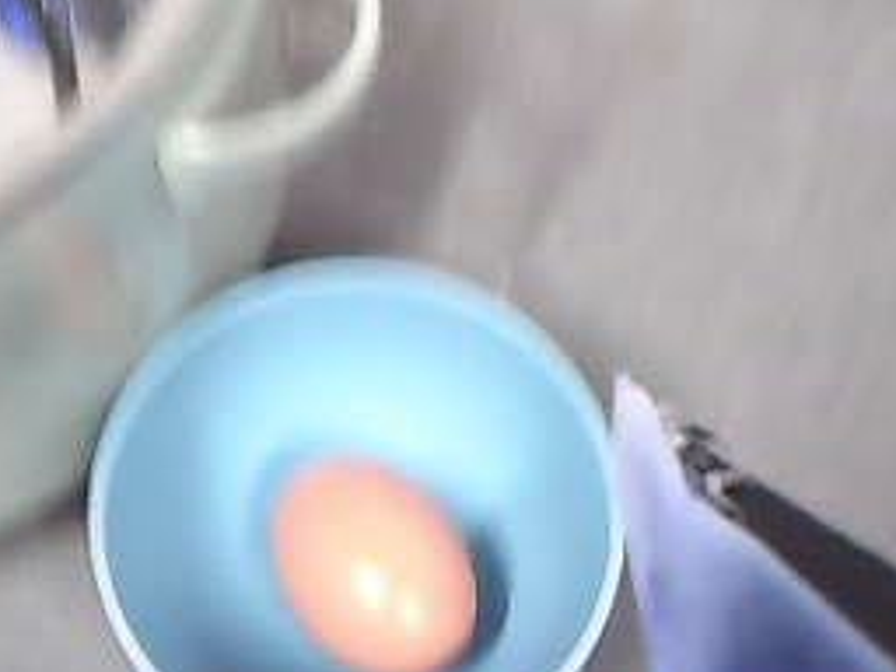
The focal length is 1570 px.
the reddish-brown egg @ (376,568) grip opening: 57 mm
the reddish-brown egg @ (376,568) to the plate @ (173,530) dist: 51 mm
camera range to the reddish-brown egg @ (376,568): 363 mm
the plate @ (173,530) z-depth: 379 mm
